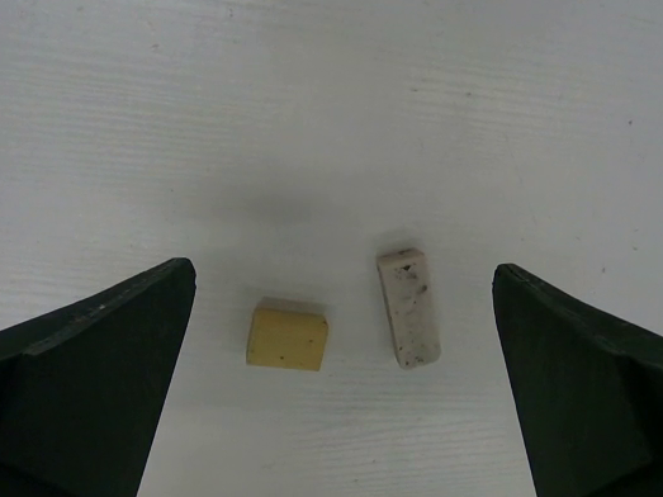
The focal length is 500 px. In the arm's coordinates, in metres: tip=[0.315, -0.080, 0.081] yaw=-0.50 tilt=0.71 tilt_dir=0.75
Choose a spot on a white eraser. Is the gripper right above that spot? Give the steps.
White eraser: at (405, 269)
Spot straight below the gripper: (307, 222)
Error right in the image ~ 0.040 m
Error up in the image ~ -0.021 m
Image right, in the arm's axes = (cos(yaw), sin(yaw)) = (cos(-0.50), sin(-0.50)) = (0.878, -0.479)
Image up, in the arm's axes = (-sin(yaw), cos(yaw)) = (0.479, 0.878)
Move = error right * image right + error up * image up = 0.040 * (0.878, -0.479) + (-0.021) * (0.479, 0.878) = (0.025, -0.038) m
Goal = tip + move = (0.315, -0.080) + (0.025, -0.038) = (0.340, -0.118) m
Distance to move = sqrt(0.025**2 + (-0.038)**2) = 0.045 m
Lined up (within 0.02 m)? 0.045 >= 0.02, so no
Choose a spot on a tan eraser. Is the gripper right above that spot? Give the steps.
Tan eraser: at (285, 339)
Spot straight below the gripper: (307, 222)
Error right in the image ~ -0.012 m
Error up in the image ~ -0.047 m
Image right, in the arm's axes = (cos(yaw), sin(yaw)) = (cos(-0.50), sin(-0.50)) = (0.878, -0.479)
Image up, in the arm's axes = (-sin(yaw), cos(yaw)) = (0.479, 0.878)
Move = error right * image right + error up * image up = -0.012 * (0.878, -0.479) + (-0.047) * (0.479, 0.878) = (-0.033, -0.036) m
Goal = tip + move = (0.315, -0.080) + (-0.033, -0.036) = (0.282, -0.116) m
Distance to move = sqrt((-0.033)**2 + (-0.036)**2) = 0.049 m
Lined up (within 0.02 m)? 0.049 >= 0.02, so no
